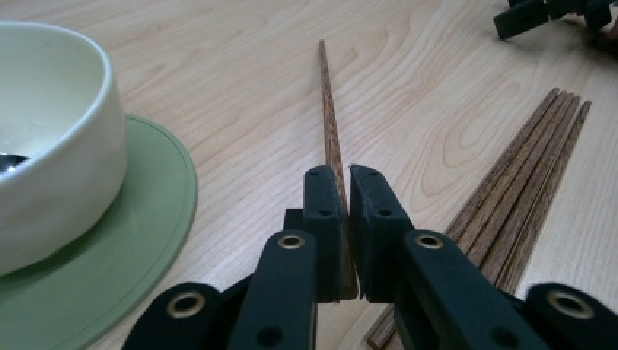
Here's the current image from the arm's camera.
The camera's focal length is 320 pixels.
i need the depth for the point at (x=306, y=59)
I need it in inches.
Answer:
Depth: 10.7 inches.
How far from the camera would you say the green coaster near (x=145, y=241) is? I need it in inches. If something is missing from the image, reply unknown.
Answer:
Roughly 6.0 inches from the viewpoint.
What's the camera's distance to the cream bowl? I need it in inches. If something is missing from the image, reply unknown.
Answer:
Approximately 3.9 inches.
